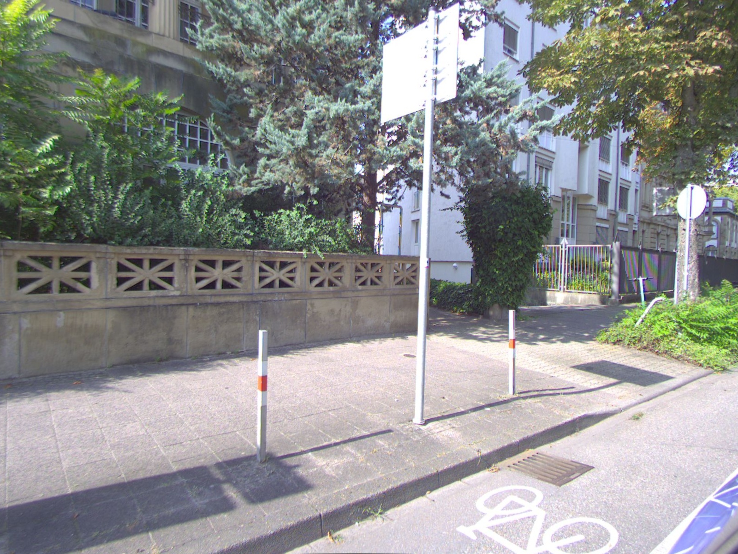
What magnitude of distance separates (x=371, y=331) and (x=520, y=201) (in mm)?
4833

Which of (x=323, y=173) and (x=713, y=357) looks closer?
(x=323, y=173)

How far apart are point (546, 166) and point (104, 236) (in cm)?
2387

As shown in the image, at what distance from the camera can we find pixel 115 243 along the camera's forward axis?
17.1ft

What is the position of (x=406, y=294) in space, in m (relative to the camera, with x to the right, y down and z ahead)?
(0.70, 0.31, 8.64)

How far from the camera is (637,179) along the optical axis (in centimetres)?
3372

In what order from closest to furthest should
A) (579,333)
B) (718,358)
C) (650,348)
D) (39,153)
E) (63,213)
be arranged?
(63,213)
(39,153)
(718,358)
(650,348)
(579,333)

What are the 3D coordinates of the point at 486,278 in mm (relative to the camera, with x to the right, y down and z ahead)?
(2748, 31, 10775)

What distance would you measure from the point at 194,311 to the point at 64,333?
56.9 inches

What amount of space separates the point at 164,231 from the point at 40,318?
5.56ft

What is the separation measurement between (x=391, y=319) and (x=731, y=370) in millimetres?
5406

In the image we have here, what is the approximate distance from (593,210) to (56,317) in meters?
29.9

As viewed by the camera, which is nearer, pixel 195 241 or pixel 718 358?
pixel 195 241

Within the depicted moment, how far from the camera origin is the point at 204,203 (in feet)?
20.5

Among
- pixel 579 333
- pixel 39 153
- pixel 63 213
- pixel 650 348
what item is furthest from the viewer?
pixel 579 333

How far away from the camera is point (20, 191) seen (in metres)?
5.03

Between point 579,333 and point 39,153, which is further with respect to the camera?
point 579,333

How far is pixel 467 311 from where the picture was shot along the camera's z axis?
1176 cm

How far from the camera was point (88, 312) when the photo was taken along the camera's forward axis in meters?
5.05

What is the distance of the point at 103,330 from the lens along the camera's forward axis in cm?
516

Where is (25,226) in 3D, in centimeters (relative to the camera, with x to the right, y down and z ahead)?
(-404, -57, 528)

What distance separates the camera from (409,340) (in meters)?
7.85

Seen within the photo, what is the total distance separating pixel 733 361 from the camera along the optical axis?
7623 mm
